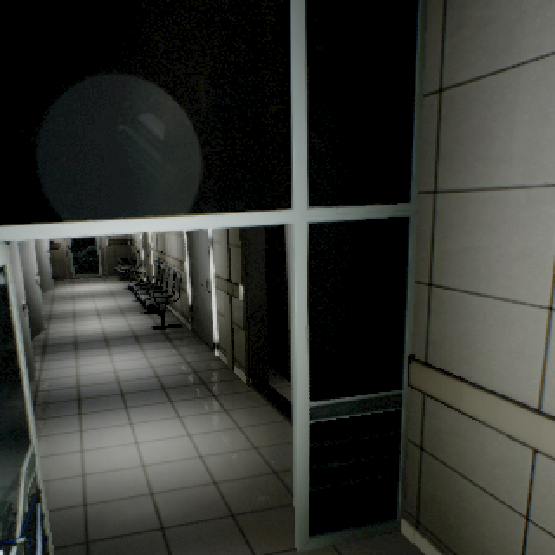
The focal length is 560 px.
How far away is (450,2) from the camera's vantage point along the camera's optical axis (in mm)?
2984

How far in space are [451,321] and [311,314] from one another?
0.73 m

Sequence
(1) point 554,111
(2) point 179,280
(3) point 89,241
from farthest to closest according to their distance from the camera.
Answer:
1. (3) point 89,241
2. (2) point 179,280
3. (1) point 554,111

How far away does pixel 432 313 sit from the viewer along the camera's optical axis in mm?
3170

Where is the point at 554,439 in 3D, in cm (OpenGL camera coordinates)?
(112, -69, -235)

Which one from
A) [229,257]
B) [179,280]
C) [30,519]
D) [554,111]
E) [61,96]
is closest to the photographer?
[30,519]

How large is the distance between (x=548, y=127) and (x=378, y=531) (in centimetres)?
246

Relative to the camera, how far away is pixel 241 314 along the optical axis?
6.65 m

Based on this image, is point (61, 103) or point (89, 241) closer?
point (61, 103)

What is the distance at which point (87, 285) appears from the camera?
16101mm

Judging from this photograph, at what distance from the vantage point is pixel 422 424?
10.8ft

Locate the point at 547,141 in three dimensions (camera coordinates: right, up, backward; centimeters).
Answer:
(105, 51, -245)

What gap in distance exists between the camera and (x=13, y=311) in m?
2.55

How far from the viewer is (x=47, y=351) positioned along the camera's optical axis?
330 inches

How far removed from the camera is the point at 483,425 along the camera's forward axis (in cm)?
281

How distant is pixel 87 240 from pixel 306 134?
53.3 feet

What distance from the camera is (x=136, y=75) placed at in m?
2.69

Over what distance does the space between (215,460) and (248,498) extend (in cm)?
70

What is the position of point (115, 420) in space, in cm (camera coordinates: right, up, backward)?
(-170, -150, -544)

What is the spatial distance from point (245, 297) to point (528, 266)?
4106mm

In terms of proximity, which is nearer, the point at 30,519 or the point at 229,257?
the point at 30,519

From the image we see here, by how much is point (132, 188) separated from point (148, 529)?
2.27 meters
